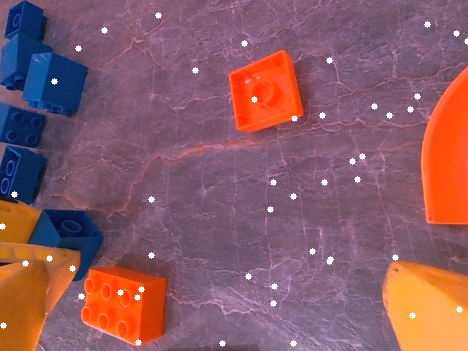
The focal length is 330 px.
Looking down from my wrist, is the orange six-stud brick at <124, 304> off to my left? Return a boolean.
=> true
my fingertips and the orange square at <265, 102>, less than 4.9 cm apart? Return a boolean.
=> false
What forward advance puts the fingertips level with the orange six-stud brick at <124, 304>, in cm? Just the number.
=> 5.5
